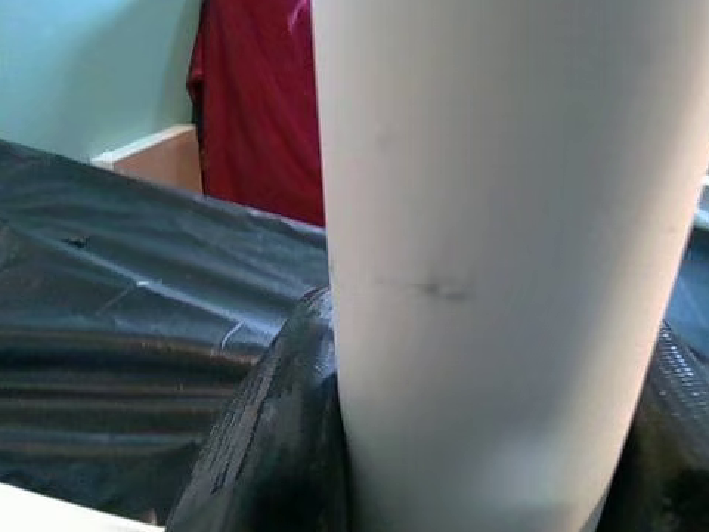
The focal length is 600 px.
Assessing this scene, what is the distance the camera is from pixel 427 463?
0.060m

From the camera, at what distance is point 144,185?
0.771m

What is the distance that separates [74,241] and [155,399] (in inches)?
10.73

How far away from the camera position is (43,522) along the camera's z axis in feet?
1.046

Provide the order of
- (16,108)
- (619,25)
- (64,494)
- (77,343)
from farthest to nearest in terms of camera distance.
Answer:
1. (16,108)
2. (77,343)
3. (64,494)
4. (619,25)

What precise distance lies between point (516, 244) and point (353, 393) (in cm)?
2.3

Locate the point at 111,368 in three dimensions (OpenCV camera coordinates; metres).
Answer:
(-0.177, 0.075, 0.455)

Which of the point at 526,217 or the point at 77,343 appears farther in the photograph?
the point at 77,343

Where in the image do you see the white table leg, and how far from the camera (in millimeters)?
(516, 229), 51 millimeters

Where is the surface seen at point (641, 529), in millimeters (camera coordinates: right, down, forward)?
(29, 27, 59)

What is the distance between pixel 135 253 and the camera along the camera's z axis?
0.626m

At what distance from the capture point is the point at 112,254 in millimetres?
617

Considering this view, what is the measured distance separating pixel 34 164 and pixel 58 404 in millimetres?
455

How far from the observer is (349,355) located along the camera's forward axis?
6.1 centimetres

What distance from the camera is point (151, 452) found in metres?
0.387

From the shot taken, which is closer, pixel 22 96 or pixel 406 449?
pixel 406 449

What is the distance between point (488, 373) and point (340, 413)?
0.019 metres

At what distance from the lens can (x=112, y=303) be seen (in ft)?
1.777
